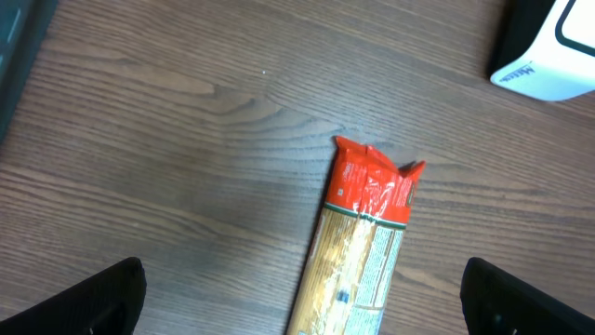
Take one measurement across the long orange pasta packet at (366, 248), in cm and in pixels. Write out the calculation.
True size: about 7.8 cm
Edges: (315, 236), (396, 256)
Size in the image = sqrt((396 - 315)^2 + (256 - 236)^2) = 83 px
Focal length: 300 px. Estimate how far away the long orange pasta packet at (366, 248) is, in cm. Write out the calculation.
Distance = focal length * true size / size in the image = 300 * 7.8 / 83 = 28.2 cm
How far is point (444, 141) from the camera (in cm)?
32.2
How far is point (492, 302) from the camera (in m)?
0.075
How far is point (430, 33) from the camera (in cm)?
31.8
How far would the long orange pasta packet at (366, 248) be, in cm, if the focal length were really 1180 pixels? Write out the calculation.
Distance = focal length * true size / size in the image = 1180 * 7.8 / 83 = 110.9 cm
